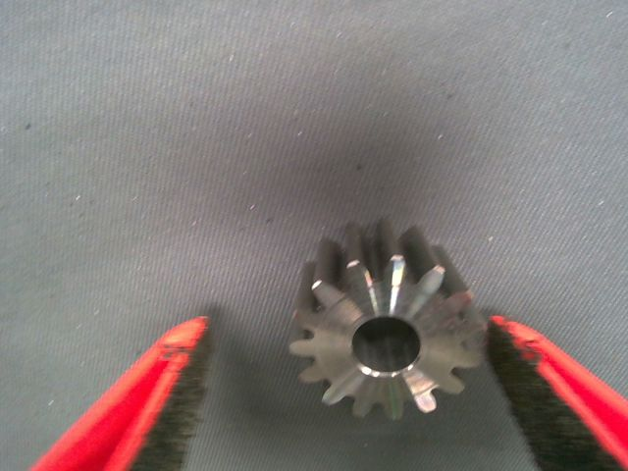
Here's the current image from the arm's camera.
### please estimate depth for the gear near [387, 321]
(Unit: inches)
3.1 in

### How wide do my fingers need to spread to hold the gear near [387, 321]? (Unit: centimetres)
3.9 cm

